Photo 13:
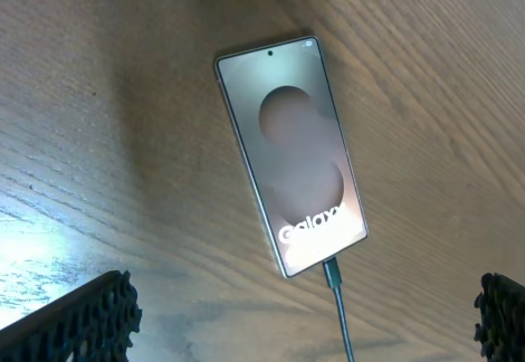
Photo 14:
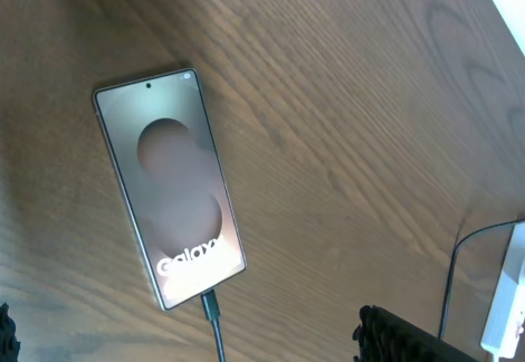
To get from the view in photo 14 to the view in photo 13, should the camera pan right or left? left
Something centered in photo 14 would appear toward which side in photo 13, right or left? right
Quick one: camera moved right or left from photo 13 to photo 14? right
